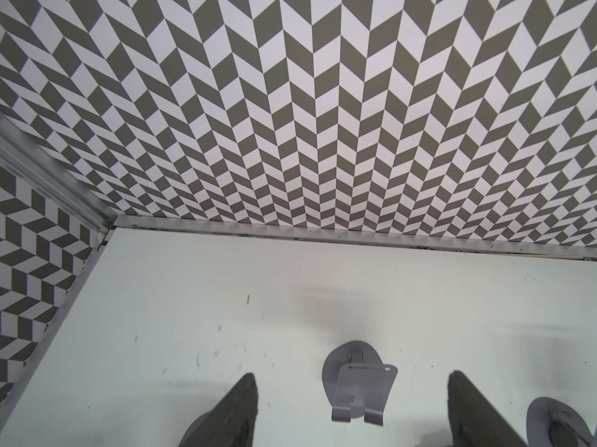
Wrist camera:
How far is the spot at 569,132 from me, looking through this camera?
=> 9.6 inches from the camera.
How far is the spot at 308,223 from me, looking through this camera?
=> 17.9 inches from the camera.
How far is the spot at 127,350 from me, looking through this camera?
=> 14.4 inches from the camera.
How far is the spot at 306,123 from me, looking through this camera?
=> 12.0 inches from the camera.
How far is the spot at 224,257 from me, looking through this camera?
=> 16.8 inches from the camera.
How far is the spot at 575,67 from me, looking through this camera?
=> 8.0 inches from the camera.
